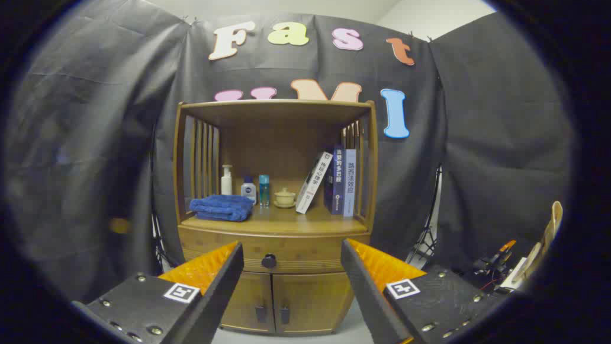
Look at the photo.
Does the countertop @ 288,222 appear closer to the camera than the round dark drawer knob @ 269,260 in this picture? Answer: No
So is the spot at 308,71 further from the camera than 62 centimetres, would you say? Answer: Yes
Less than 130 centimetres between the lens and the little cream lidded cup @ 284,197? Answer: Yes
